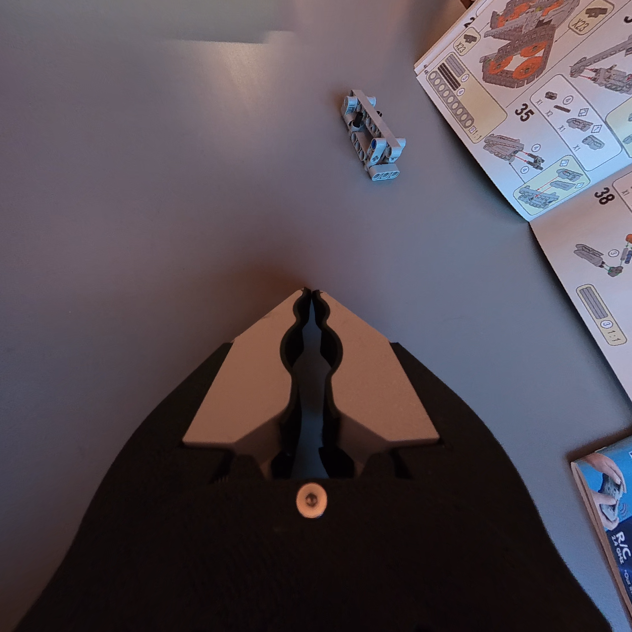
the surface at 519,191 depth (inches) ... 8.2
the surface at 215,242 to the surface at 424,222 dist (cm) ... 14.8
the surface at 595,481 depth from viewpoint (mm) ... 162
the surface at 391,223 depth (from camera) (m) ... 0.189
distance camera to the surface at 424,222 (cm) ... 19.7
